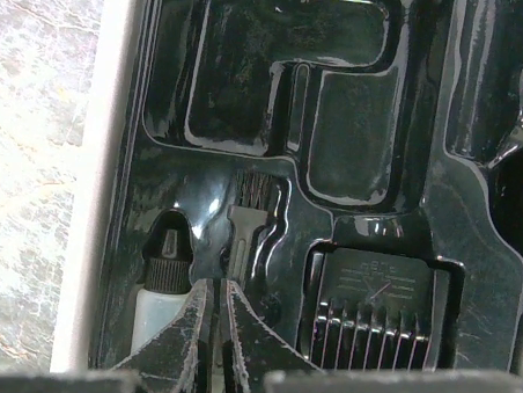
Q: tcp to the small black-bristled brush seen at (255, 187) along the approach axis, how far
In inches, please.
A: 1.3 in
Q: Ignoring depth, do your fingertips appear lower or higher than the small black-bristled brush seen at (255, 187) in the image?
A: lower
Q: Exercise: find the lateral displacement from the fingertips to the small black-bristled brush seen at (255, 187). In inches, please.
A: right 0.5 in
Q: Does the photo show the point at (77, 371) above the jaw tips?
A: no
